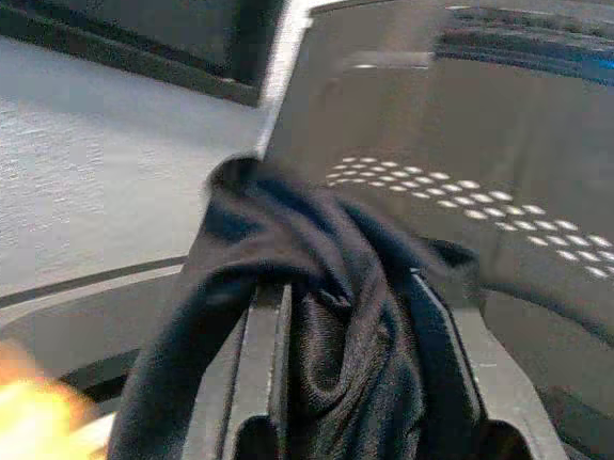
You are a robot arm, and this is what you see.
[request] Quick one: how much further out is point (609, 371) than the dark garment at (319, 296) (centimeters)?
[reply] 18
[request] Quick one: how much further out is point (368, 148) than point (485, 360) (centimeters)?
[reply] 30
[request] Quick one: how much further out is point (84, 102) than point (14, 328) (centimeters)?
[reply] 18
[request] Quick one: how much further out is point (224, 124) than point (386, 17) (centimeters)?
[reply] 22
